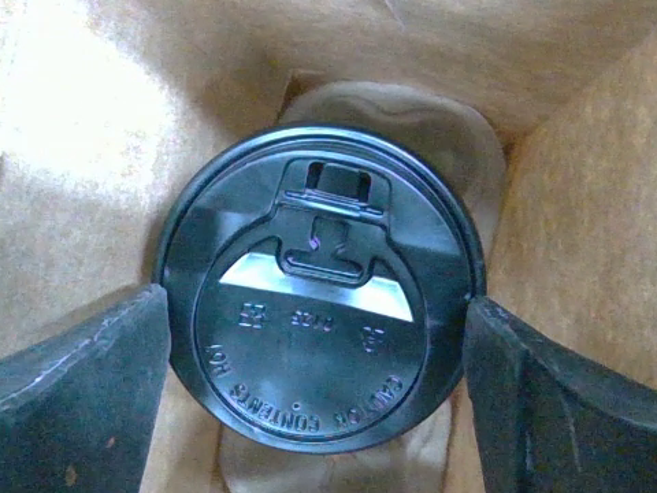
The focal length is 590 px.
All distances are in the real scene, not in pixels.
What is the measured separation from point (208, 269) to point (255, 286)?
0.040 ft

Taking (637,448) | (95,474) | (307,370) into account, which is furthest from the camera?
(307,370)

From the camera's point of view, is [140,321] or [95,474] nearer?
[95,474]

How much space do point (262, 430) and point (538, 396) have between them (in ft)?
0.265

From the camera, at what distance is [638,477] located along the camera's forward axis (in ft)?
0.193

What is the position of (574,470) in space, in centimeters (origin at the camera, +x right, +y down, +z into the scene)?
(3.2, 2.9, 7.6)

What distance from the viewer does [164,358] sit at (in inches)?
5.65

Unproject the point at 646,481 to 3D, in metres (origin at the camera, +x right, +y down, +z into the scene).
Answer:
(0.031, 0.023, 0.057)

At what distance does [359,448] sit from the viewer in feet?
0.495

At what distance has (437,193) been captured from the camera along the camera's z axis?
0.145 m

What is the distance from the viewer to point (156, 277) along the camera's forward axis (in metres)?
0.147

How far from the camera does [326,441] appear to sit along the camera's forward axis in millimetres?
150

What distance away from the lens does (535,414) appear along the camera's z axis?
0.091m

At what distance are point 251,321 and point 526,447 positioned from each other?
0.241 feet

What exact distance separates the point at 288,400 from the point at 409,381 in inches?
1.22

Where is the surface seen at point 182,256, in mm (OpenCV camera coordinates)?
(-36, 2, 145)

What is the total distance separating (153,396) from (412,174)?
0.080m

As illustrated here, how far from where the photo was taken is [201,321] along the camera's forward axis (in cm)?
14.6

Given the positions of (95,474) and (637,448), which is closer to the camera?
(637,448)

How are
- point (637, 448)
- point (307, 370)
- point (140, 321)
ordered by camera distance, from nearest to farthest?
1. point (637, 448)
2. point (140, 321)
3. point (307, 370)

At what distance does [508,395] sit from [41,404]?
0.077 meters

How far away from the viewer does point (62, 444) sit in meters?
0.093

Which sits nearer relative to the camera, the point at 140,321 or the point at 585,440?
the point at 585,440
